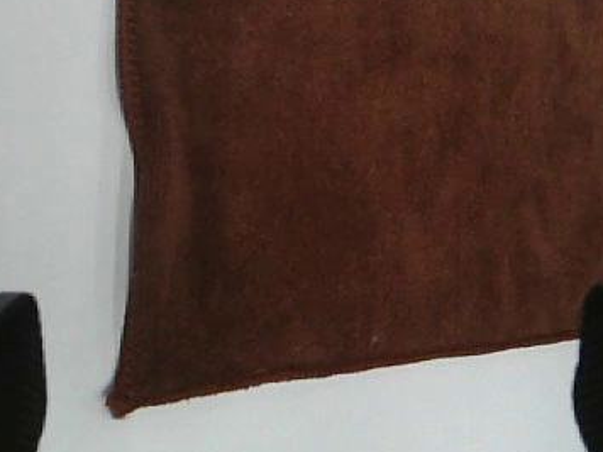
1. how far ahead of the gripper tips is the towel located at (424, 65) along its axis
7.1 inches.
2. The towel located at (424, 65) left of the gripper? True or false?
False.
